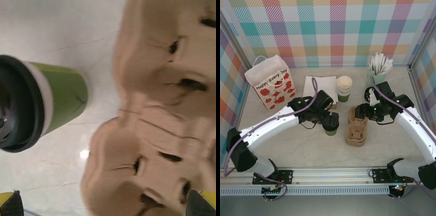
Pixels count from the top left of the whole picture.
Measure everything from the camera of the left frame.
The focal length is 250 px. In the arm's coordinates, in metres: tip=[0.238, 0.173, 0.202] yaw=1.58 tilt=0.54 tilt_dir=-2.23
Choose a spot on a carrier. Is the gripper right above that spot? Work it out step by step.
Carrier: at (197, 84)
Spot straight below the gripper: (157, 145)
Offset right in the picture ≈ 0.021 m
Offset up in the picture ≈ 0.041 m
Picture right, in the arm's axes = (cos(yaw), sin(yaw)) = (cos(1.58), sin(1.58)) = (-0.009, 1.000)
Picture up, in the arm's axes = (-sin(yaw), cos(yaw)) = (-1.000, -0.009)
Move = offset right × picture right + offset up × picture up = 0.021 × (-0.009, 1.000) + 0.041 × (-1.000, -0.009) = (-0.041, 0.021) m
Goal = tip + move = (0.238, 0.173) + (-0.041, 0.021) = (0.197, 0.194) m
Length of the move = √((-0.041)² + 0.021²) = 0.046 m
Lined up (within 0.02 m)? 0.046 ≥ 0.02, so no
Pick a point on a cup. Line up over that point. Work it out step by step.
Cup: at (26, 101)
Spot straight below the gripper: (157, 145)
Offset right in the picture ≈ -0.106 m
Offset up in the picture ≈ 0.028 m
Picture right, in the arm's axes = (cos(yaw), sin(yaw)) = (cos(1.58), sin(1.58)) = (-0.009, 1.000)
Picture up, in the arm's axes = (-sin(yaw), cos(yaw)) = (-1.000, -0.009)
Move = offset right × picture right + offset up × picture up = -0.106 × (-0.009, 1.000) + 0.028 × (-1.000, -0.009) = (-0.027, -0.106) m
Goal = tip + move = (0.238, 0.173) + (-0.027, -0.106) = (0.211, 0.067) m
Length of the move = √((-0.027)² + (-0.106)²) = 0.109 m
Already lined up (within 0.02 m)? 0.109 ≥ 0.02, so no
